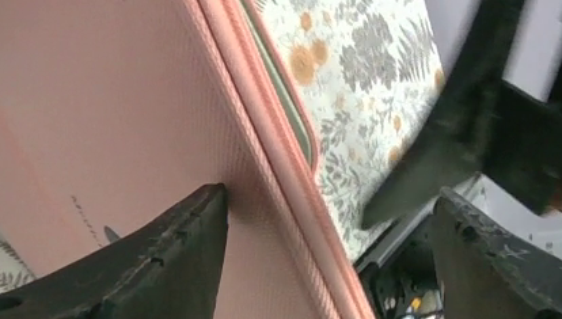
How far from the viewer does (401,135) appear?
810mm

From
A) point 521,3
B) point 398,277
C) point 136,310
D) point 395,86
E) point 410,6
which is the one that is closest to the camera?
point 136,310

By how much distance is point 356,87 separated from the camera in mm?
730

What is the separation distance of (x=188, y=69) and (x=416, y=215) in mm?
678

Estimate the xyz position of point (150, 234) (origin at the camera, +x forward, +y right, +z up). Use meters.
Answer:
(0.109, -0.023, -0.013)

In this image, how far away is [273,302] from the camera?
0.15 metres

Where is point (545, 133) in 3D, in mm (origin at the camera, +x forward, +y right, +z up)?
(240, 113, 11)

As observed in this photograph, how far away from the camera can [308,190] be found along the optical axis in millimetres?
128

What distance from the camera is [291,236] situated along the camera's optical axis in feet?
0.43

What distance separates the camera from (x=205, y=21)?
124mm

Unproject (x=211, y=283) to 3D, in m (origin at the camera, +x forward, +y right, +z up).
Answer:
(0.133, -0.015, -0.027)

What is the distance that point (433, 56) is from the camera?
0.92 meters

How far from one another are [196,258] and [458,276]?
0.05 metres

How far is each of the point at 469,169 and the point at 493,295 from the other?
0.19 m

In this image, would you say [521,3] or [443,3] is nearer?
[521,3]

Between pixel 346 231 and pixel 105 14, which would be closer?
pixel 105 14

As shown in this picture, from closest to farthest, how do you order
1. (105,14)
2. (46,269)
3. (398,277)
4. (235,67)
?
(235,67)
(105,14)
(46,269)
(398,277)

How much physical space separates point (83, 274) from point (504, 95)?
8.28 inches

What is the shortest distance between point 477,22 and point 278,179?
0.480ft

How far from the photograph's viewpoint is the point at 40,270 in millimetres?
382

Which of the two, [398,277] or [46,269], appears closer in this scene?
[46,269]

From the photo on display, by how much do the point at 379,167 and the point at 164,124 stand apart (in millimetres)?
619

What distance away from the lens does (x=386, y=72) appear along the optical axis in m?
0.79
